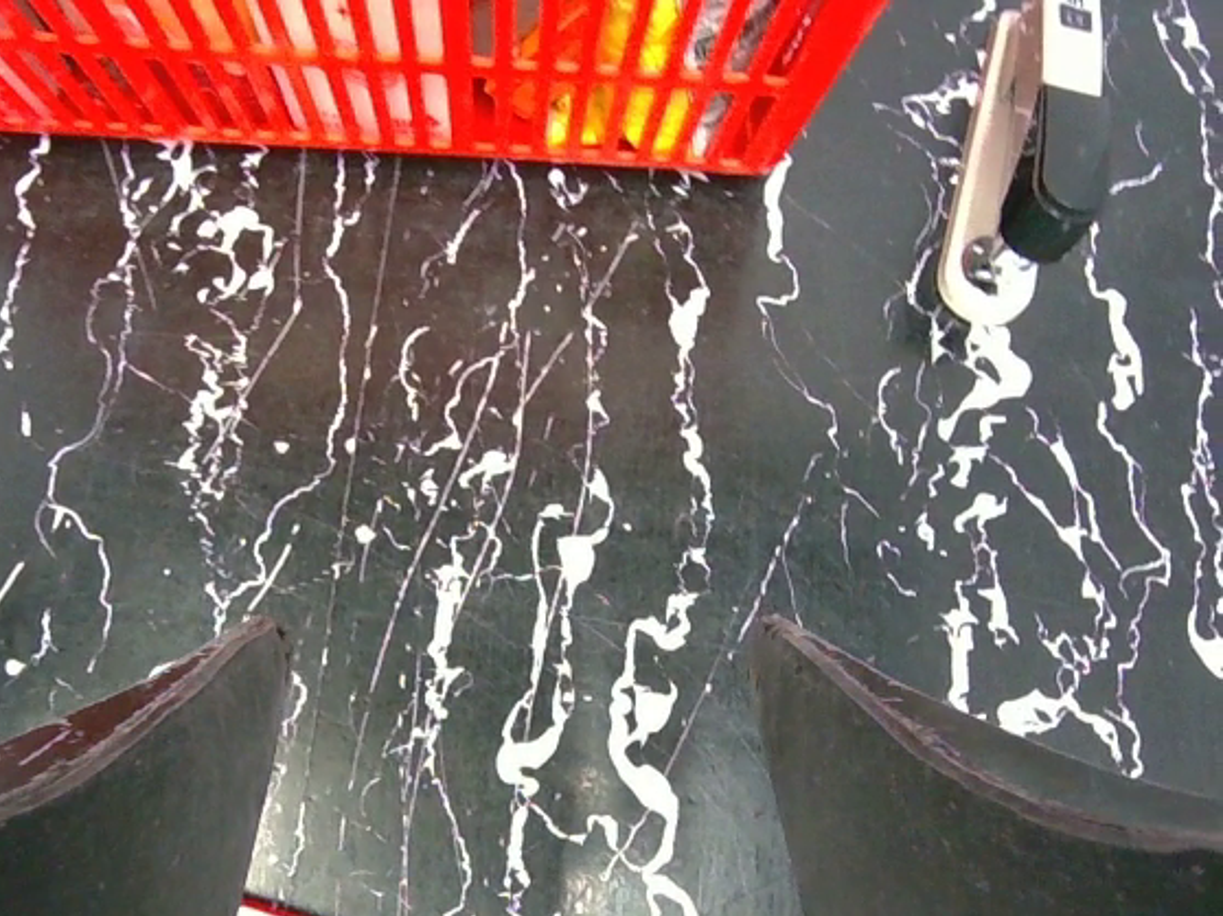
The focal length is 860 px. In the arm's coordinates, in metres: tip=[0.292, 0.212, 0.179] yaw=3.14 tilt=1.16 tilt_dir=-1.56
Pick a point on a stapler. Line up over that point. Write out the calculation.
Stapler: at (1035, 185)
Going straight down, the gripper lands at: (544, 723)
Gap right in the image ≈ 0.177 m
Gap up in the image ≈ 0.178 m
Image right, in the arm's axes = (cos(yaw), sin(yaw)) = (cos(3.14), sin(3.14)) = (-1.000, 0.002)
Image up, in the arm's axes = (-sin(yaw), cos(yaw)) = (-0.002, -1.000)
Move = gap right × image right + gap up × image up = 0.177 × (-1.000, 0.002) + 0.178 × (-0.002, -1.000) = (-0.177, -0.178) m
Goal = tip + move = (0.292, 0.212) + (-0.177, -0.178) = (0.115, 0.034) m
Distance to move = √((-0.177)² + (-0.178)²) = 0.251 m
Lined up already (within 0.02 m)? 0.251 ≥ 0.02, so no
